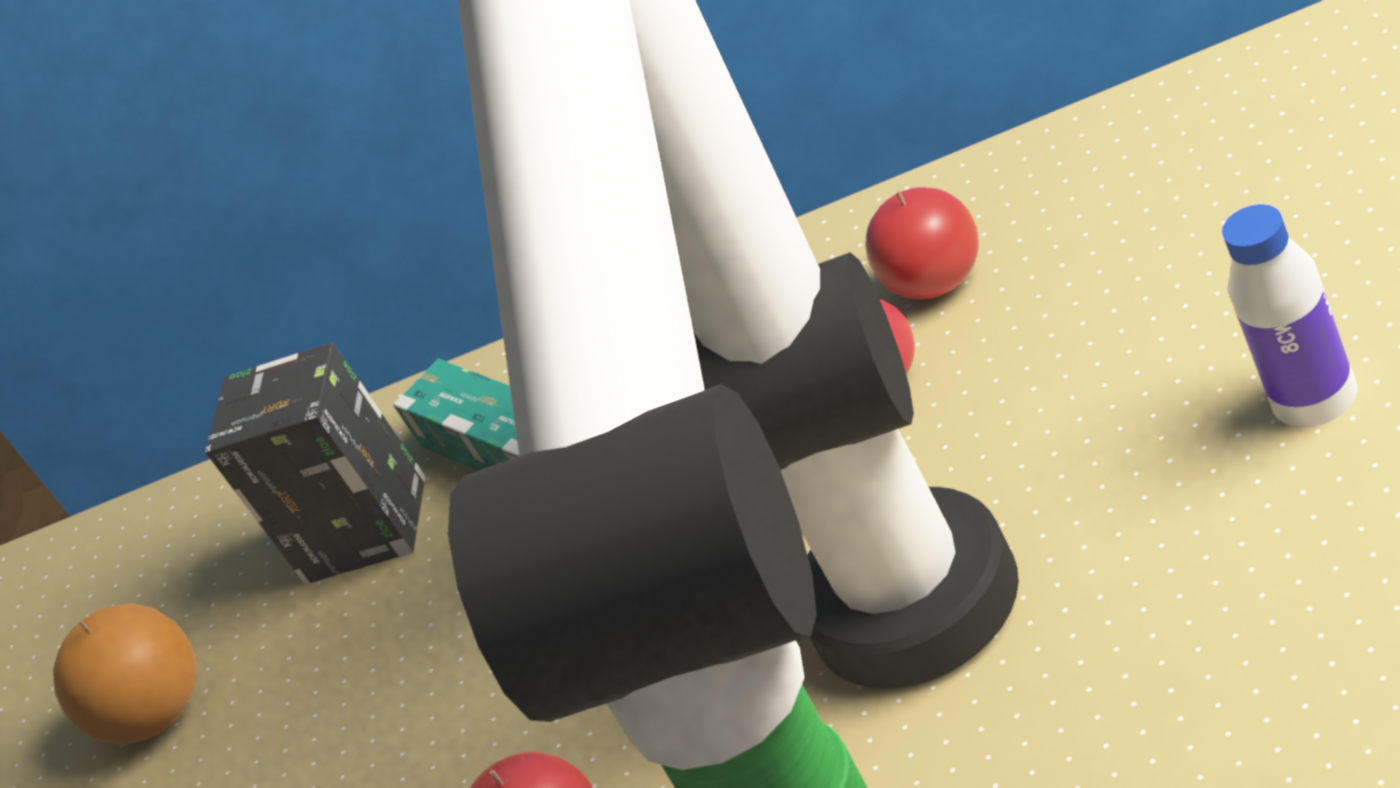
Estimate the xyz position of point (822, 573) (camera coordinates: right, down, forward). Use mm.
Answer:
(64, 93, 1315)

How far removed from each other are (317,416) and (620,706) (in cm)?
64.6

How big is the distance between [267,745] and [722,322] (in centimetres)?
45.3

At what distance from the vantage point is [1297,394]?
1282mm

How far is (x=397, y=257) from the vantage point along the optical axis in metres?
1.873

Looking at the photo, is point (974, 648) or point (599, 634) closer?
point (599, 634)

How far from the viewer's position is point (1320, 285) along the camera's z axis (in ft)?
4.121

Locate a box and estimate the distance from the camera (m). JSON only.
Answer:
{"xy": [317, 464], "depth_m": 1.478}

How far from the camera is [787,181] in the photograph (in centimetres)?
186.4

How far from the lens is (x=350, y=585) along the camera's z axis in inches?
60.16

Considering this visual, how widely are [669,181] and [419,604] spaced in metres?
0.450

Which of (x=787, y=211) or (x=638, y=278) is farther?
(x=787, y=211)

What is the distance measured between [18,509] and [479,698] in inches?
87.95

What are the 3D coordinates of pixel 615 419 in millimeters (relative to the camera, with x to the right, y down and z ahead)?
(-28, 8, 827)

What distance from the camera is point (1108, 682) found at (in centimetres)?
123.0

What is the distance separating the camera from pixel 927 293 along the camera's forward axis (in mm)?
1473

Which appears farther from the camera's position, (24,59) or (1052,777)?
(24,59)

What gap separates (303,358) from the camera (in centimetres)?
150.1
